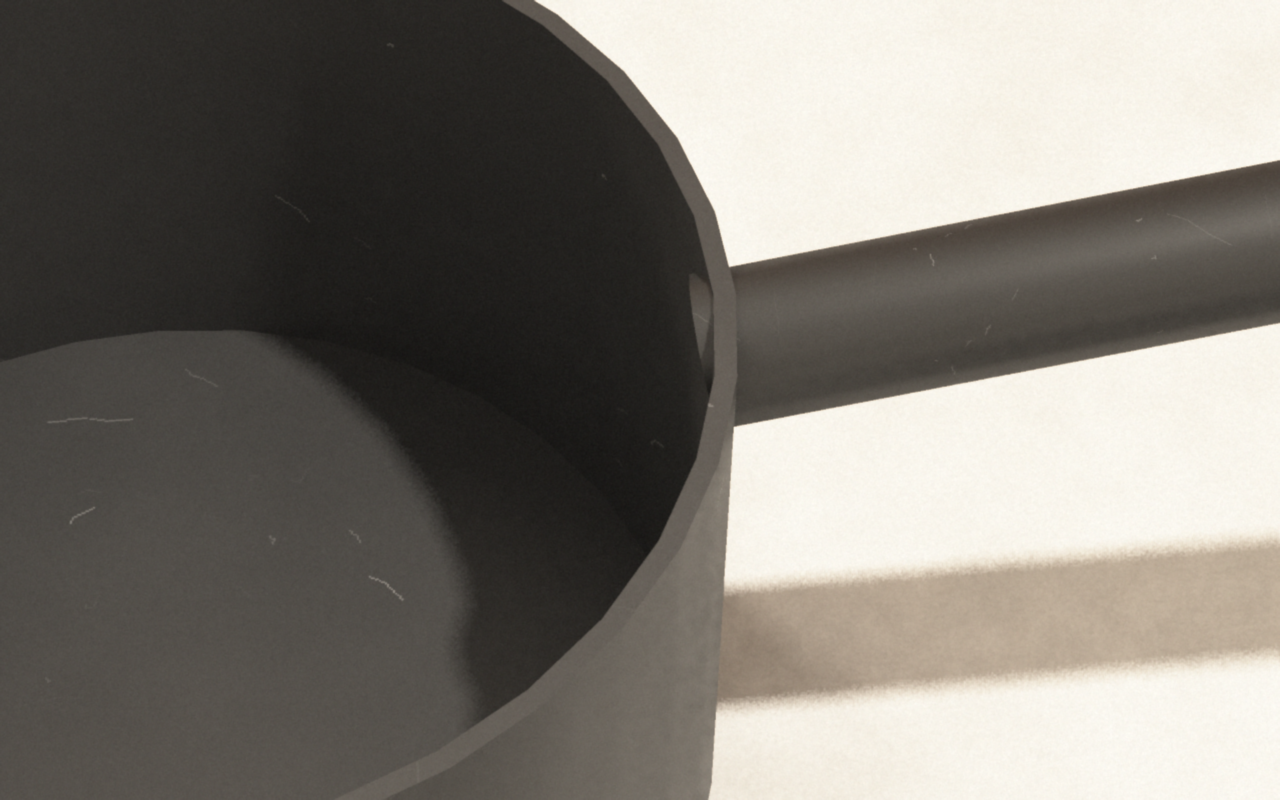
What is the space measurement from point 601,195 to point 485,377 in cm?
6.6

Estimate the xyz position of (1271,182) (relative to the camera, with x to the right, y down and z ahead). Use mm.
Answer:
(84, -29, 536)

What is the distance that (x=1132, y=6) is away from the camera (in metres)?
0.711

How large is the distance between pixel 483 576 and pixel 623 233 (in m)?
0.070

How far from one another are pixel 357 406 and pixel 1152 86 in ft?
0.503

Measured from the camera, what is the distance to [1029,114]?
2.277 feet

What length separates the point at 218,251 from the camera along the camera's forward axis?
64.4cm

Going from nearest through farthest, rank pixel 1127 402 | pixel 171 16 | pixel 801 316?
pixel 801 316
pixel 171 16
pixel 1127 402

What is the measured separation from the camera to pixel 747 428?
65.0 cm

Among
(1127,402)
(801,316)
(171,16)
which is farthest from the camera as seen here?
(1127,402)

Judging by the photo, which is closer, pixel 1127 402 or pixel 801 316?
pixel 801 316

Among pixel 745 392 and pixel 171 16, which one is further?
pixel 171 16

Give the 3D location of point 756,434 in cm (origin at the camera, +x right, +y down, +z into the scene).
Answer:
(1.9, 0.6, 64.9)

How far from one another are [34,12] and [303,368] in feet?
0.267

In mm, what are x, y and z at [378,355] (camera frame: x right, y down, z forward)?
(-42, -7, 655)

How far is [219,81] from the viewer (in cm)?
61.6

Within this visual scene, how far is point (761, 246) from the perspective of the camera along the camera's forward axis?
67.5 centimetres

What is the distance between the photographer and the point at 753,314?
1.773ft

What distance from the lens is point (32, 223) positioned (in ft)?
2.081

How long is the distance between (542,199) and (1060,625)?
105 mm

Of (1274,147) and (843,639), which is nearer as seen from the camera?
(843,639)

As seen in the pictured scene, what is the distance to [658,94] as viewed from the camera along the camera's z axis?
0.698 metres

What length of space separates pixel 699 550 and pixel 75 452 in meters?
0.151
